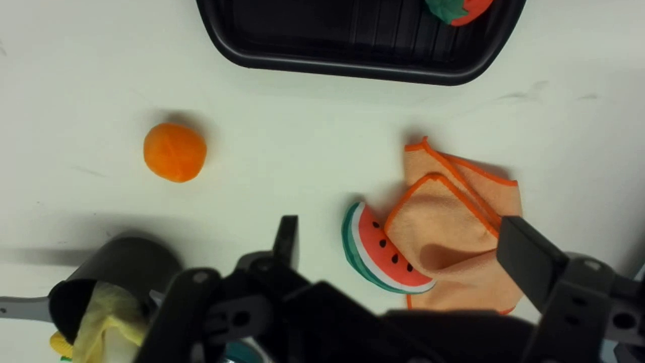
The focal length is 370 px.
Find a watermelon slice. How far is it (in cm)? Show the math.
Position in the image: (380, 252)
Edges: (344, 218), (410, 294)
Size in pixels = sqrt((410 - 344)^2 + (294 - 218)^2) = 101 px
Physical size: about 11.0 cm
Distance = focal length * physical size / size in pixels = 370 * 11.0 / 101 = 40.3 cm
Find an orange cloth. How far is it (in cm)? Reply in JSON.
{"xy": [453, 221], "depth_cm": 37.8}
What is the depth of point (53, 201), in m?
0.404
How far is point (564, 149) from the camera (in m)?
0.375
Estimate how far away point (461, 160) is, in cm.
37.3
